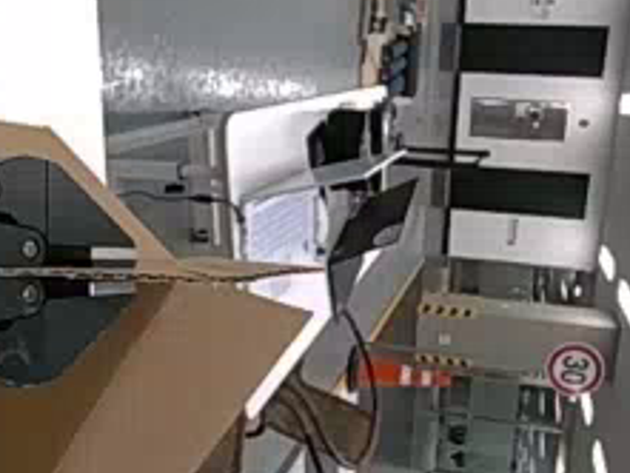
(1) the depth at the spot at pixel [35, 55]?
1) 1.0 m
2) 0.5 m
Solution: 2)
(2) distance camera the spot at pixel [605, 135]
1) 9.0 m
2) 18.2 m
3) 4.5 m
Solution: 1)
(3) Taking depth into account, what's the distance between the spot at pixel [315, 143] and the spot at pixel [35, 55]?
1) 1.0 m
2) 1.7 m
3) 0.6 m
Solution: 1)
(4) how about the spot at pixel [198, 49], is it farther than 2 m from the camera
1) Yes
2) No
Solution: 1)
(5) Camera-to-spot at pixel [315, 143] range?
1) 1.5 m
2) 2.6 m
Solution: 1)
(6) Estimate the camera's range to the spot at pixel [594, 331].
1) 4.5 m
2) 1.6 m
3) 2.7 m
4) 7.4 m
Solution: 4)
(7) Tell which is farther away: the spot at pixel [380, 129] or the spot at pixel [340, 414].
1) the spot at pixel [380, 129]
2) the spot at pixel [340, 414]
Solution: 2)
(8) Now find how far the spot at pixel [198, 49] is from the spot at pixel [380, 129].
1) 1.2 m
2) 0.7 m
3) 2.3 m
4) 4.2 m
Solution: 1)
